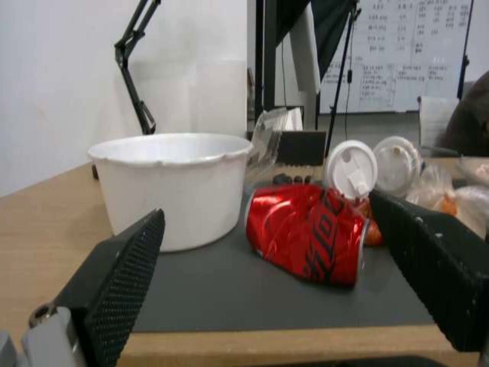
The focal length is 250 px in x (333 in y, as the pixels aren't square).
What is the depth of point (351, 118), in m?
2.762
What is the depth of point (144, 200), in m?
0.277
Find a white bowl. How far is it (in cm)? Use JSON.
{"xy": [189, 175], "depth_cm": 26.9}
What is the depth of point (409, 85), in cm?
245.7
